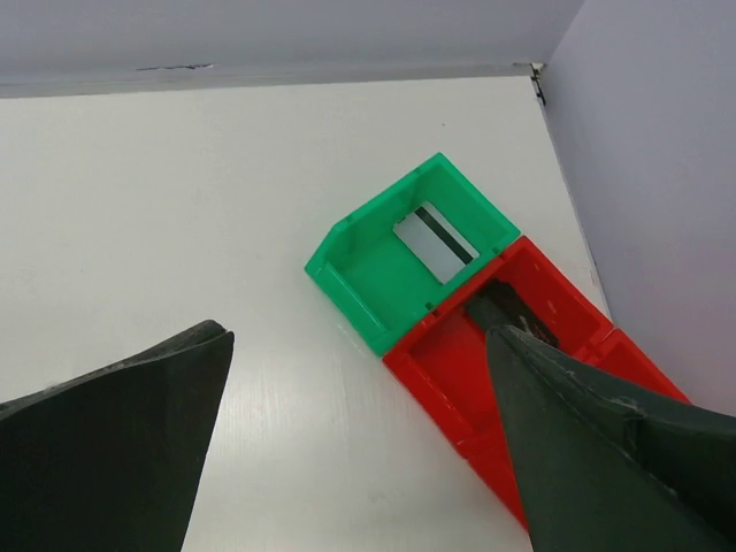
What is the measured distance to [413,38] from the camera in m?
0.59

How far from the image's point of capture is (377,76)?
62.0 cm

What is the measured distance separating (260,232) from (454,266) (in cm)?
22.0

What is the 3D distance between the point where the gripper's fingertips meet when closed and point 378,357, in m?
0.30

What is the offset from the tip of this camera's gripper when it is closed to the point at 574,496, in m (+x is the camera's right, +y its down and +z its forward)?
(0.043, 0.025, -0.062)

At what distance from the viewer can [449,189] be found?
0.48m

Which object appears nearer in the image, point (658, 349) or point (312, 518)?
point (312, 518)

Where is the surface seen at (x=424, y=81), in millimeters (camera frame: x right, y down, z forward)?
(77, -267, 622)

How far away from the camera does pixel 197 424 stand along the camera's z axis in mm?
118

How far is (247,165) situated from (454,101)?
0.29m

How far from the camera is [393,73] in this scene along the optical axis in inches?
24.62

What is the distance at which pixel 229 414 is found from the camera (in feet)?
1.43

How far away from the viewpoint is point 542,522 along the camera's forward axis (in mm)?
103

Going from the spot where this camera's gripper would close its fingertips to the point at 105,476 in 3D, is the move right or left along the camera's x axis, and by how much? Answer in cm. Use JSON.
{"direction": "left", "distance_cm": 4.3}

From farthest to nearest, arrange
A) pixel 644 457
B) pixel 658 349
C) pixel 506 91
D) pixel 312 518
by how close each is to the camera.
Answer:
1. pixel 506 91
2. pixel 658 349
3. pixel 312 518
4. pixel 644 457

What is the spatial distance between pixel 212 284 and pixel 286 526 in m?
0.25

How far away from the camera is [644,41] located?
471 mm

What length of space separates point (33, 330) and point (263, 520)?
295mm

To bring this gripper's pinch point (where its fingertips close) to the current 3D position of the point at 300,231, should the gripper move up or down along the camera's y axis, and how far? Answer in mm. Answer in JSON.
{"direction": "up", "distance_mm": 66}

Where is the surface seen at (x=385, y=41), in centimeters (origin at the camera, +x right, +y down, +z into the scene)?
(2.1, -30.7, 59.2)

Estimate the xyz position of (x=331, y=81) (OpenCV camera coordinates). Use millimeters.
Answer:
(-51, -260, 605)

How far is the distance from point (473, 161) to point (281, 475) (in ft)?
1.42

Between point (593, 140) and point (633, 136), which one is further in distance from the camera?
point (593, 140)

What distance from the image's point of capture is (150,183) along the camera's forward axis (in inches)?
20.19

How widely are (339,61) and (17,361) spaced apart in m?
0.51

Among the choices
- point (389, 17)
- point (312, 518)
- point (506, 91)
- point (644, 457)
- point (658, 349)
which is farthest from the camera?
point (506, 91)

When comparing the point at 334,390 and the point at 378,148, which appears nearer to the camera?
the point at 334,390
